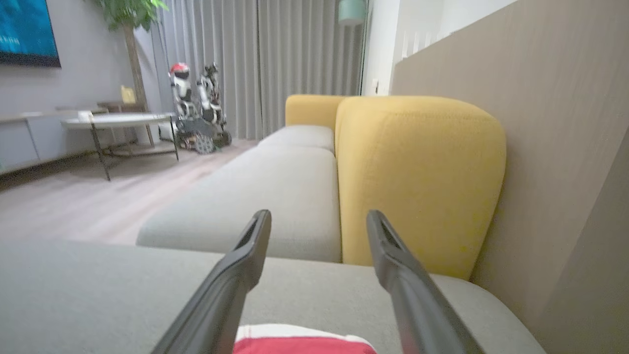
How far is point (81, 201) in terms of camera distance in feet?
5.057

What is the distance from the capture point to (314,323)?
1.048 ft

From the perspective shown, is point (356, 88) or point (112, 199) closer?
point (112, 199)

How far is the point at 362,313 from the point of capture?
0.345 meters

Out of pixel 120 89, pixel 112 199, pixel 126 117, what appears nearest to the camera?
pixel 112 199

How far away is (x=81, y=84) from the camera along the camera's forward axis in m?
2.453

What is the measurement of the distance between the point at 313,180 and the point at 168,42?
3.651 m

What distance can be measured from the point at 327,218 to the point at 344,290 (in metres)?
0.360

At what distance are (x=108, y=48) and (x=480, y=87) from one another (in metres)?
3.644

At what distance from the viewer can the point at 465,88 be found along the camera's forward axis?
0.685 meters

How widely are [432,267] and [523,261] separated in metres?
0.188

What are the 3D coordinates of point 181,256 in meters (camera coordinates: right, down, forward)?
(-0.263, 0.157, 0.470)

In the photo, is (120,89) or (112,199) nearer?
(112,199)

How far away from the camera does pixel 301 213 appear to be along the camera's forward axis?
0.733 metres

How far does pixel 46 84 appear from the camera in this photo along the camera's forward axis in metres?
2.138

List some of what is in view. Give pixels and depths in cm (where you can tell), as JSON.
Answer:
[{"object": "yellow backrest", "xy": [418, 172], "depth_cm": 50.2}, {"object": "low round table", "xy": [117, 120], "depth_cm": 188.4}, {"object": "dark blue screen", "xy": [23, 29]}, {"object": "sofa", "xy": [276, 197], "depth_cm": 81.0}, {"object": "long grey curtains", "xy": [276, 63], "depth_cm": 344.9}, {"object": "pale wooden panel", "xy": [543, 123], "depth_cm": 40.7}]

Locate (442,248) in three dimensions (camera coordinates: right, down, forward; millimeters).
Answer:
(294, 165, 547)

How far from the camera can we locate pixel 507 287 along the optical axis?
1.450ft
